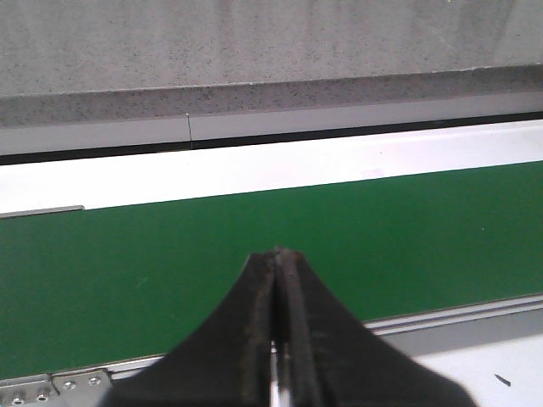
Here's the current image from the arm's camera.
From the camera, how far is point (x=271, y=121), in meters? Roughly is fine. 0.56
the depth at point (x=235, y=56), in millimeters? 560
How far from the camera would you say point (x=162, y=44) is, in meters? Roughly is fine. 0.58
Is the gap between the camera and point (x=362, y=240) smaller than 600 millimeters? Yes.
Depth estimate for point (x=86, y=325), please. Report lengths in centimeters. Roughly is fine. 30
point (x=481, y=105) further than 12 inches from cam Yes.
